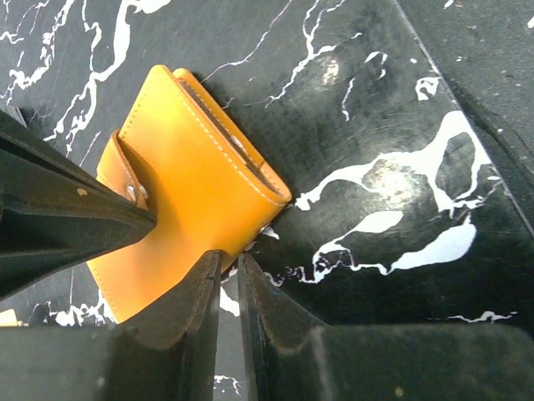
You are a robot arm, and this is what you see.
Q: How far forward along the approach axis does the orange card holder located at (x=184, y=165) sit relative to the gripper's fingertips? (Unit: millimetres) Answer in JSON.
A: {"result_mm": 28}
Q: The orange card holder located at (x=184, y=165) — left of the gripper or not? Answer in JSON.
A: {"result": true}
